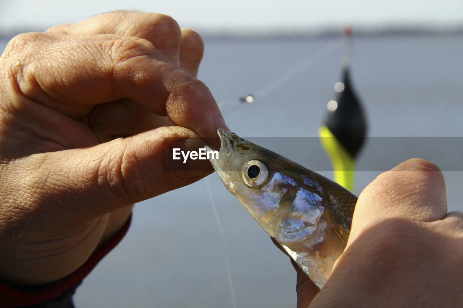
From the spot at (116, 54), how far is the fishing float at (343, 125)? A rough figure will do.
The fishing float at (343, 125) lies at a distance from the spot at (116, 54) of about 21cm.

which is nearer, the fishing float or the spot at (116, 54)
Comparing the fishing float and the spot at (116, 54), the smaller distance from the camera belongs to the spot at (116, 54).

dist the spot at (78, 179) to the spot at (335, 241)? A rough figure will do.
In the real scene, the spot at (78, 179) and the spot at (335, 241) are separated by 6cm, point to point.

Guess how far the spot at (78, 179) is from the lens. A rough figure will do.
The depth of the spot at (78, 179) is 14cm.

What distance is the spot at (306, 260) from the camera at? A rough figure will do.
The spot at (306, 260) lies at roughly 13cm from the camera.

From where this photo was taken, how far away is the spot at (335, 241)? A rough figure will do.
The estimated depth of the spot at (335, 241) from the camera is 13cm.

